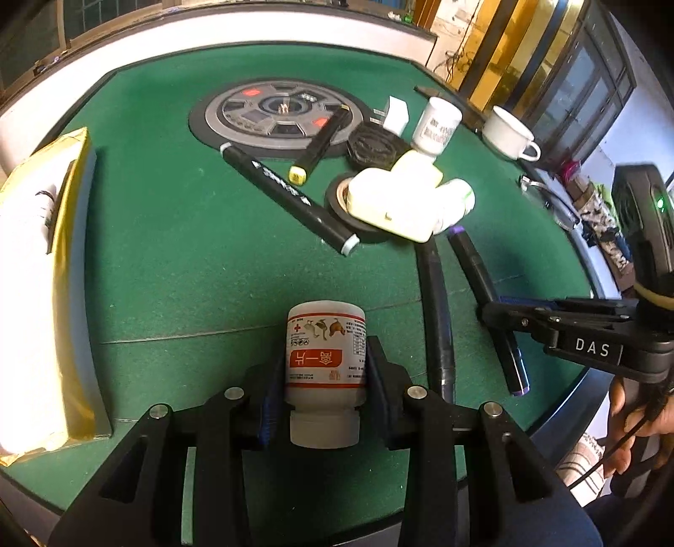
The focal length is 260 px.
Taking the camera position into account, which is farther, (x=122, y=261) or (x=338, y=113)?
(x=338, y=113)

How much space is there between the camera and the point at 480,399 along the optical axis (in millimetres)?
142

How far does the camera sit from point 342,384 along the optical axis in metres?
0.09

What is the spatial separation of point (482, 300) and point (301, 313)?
5.86 inches

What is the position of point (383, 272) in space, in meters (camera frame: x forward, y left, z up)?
(0.175, -0.041, 0.004)

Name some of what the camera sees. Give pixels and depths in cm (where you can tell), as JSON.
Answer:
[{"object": "white medicine bottle", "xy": [324, 357], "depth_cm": 9.2}, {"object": "gold box", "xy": [42, 270]}, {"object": "tape roll", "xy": [338, 197], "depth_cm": 17.9}, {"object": "green table", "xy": [169, 253], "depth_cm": 15.3}]

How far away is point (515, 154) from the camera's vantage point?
299 millimetres

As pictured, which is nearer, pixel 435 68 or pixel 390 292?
pixel 390 292

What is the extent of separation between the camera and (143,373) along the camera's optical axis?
0.12 meters

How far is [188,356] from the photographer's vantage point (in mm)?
127

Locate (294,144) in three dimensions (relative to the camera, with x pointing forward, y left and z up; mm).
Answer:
(223, 28, 126)

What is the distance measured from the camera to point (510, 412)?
5.51 inches

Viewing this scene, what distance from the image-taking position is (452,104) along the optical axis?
37.5cm

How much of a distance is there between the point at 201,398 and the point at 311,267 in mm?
105

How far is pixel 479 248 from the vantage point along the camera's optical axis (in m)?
0.21

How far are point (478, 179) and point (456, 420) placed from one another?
301 mm

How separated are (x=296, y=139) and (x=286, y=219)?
0.10m

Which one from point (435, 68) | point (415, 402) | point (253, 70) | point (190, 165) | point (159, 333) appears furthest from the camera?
point (435, 68)
